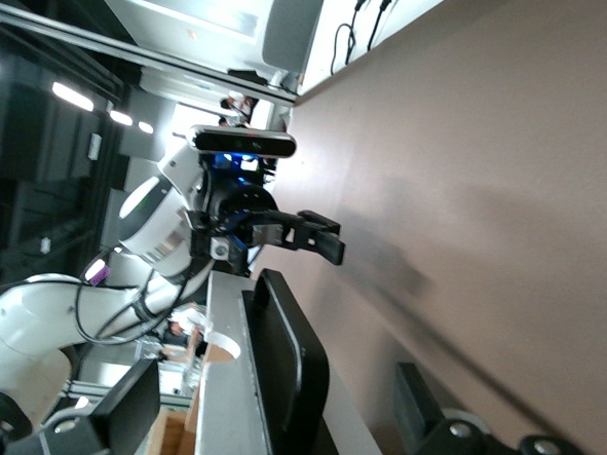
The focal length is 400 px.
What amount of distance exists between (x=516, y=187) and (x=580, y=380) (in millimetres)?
129

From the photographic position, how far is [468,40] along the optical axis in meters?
0.372

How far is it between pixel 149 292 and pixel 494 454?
49.2cm

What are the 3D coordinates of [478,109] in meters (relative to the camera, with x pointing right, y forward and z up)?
(0.149, 0.335, 0.101)

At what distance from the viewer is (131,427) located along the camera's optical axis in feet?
0.416

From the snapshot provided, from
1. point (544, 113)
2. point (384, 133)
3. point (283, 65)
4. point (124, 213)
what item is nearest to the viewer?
point (544, 113)

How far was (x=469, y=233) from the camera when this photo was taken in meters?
0.310

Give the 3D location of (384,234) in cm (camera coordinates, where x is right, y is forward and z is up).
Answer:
(9.3, 45.5, -0.8)

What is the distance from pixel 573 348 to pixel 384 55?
49.5 centimetres

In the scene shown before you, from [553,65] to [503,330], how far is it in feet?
0.592

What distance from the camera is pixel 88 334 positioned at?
21.40 inches

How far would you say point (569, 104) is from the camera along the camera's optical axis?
24.4 cm

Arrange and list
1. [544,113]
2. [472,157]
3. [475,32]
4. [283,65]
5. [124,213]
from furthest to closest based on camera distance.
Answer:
1. [283,65]
2. [124,213]
3. [475,32]
4. [472,157]
5. [544,113]

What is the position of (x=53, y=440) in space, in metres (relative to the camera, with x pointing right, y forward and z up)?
(-0.064, 0.101, -0.054)

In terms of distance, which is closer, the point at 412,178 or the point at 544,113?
the point at 544,113

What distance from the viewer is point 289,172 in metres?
1.135

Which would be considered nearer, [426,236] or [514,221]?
[514,221]

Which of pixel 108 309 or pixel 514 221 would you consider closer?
pixel 514 221

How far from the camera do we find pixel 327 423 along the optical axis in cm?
17.5

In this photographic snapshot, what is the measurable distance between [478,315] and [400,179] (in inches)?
8.09

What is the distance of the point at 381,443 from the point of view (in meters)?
0.364

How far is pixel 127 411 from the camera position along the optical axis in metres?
0.124

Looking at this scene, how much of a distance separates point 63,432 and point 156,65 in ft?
4.277
